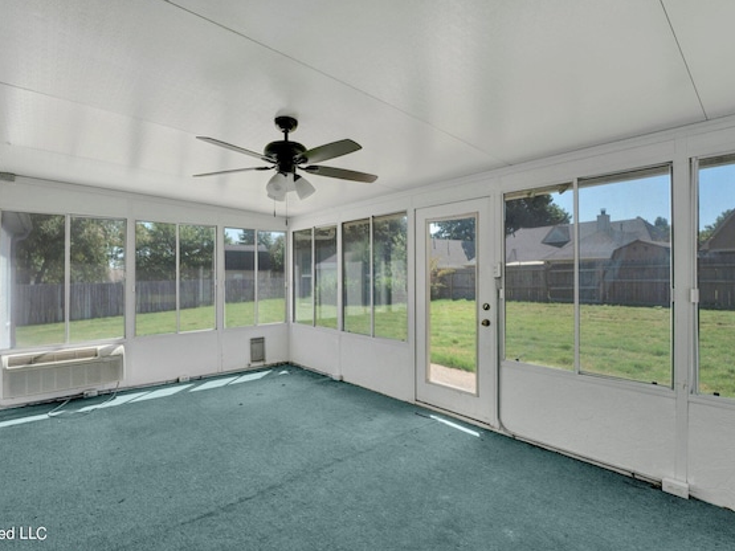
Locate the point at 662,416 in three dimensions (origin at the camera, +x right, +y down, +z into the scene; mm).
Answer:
(2097, 1004, 2756)

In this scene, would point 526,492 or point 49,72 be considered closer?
point 49,72

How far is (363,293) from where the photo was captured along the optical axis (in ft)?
16.9

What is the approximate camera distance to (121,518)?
223cm

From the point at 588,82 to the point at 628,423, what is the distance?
7.92ft

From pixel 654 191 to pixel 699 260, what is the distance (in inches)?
22.9

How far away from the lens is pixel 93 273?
15.2ft

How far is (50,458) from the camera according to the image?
293 cm

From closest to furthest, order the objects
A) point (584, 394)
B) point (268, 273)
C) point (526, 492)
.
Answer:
point (526, 492), point (584, 394), point (268, 273)

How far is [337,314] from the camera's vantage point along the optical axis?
18.1ft

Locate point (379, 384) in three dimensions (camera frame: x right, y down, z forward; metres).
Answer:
(0.14, 1.41, 4.86)

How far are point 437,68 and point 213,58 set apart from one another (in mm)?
1126

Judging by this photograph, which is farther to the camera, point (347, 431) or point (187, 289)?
point (187, 289)

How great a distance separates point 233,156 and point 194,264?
2636 millimetres

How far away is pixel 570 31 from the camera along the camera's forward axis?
167 cm

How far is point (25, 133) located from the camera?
2.78m

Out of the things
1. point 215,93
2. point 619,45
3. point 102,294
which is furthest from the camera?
point 102,294

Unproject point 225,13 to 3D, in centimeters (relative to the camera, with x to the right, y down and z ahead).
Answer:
(-59, -108, 154)

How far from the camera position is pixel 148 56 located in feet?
5.98

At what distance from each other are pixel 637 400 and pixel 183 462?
11.5 feet

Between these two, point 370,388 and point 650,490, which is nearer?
point 650,490

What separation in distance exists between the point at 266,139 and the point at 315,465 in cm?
257

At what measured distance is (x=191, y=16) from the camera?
1554mm
